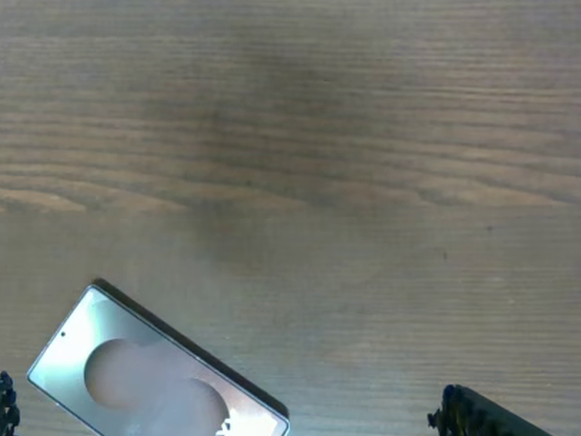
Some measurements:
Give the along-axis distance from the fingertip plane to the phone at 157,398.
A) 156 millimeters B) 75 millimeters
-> A
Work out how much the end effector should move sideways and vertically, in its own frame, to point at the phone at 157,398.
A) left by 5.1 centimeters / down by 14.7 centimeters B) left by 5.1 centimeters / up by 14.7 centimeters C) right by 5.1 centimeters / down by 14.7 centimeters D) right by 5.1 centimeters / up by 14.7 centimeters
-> A
